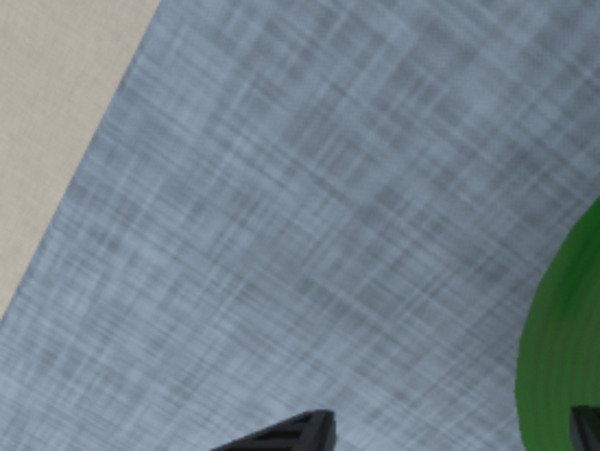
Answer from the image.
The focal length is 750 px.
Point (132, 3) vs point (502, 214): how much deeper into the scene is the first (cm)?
88.5
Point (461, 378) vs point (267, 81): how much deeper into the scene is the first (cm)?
2.8
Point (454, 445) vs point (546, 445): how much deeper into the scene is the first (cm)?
2.9
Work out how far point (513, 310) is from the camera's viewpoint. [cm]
18.4
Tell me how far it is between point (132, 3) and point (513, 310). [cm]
96.2
